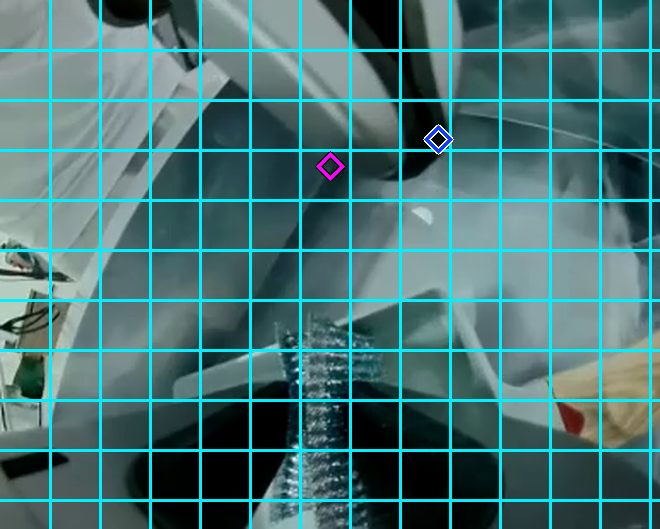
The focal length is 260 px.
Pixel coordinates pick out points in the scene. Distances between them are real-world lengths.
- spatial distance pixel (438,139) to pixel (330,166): 0.180m.
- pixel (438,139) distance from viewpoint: 0.057m.
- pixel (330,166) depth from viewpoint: 0.225m.
